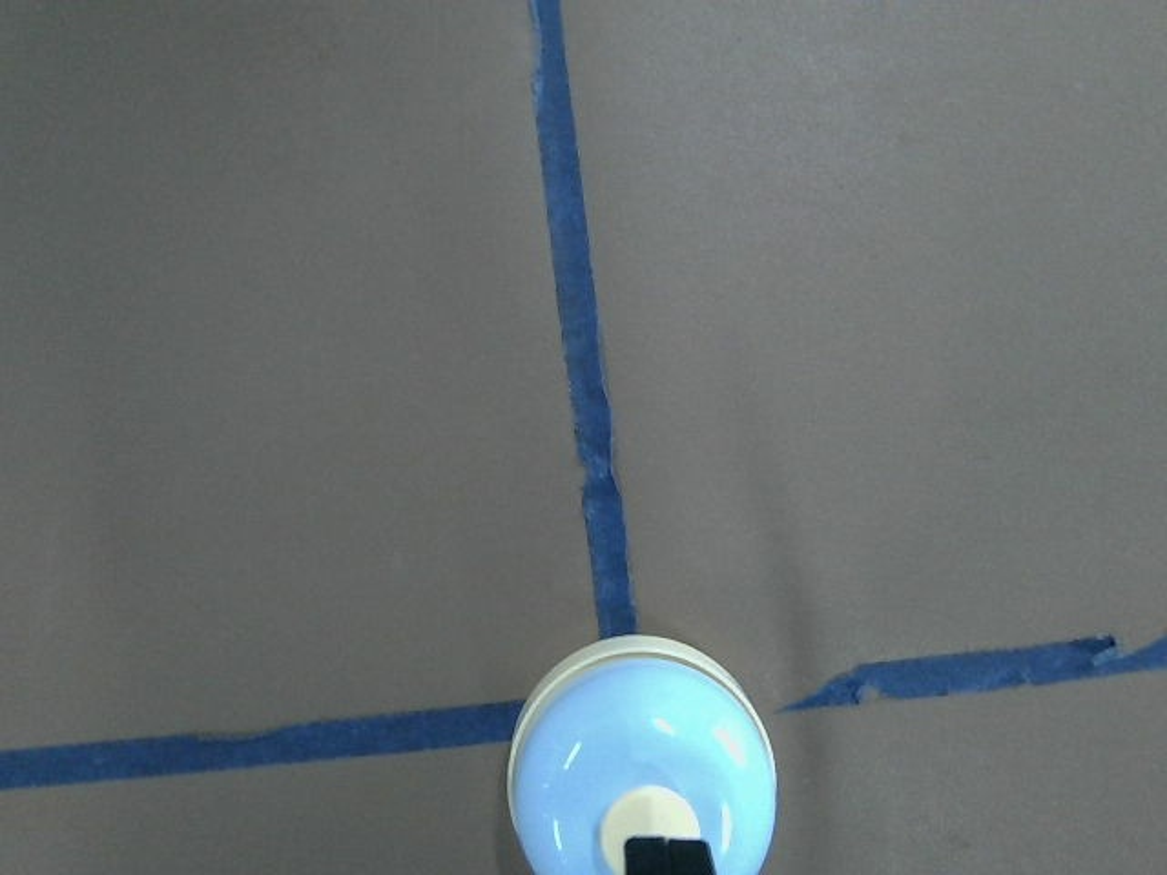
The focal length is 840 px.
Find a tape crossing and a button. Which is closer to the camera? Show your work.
Tape crossing: at (617, 611), depth ≈ 21.4 cm
Button: at (640, 810), depth ≈ 17.2 cm
Comparison: 17.2 < 21.4
Answer: button
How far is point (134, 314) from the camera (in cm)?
21.9
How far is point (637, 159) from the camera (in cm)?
22.0
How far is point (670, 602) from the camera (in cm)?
21.4
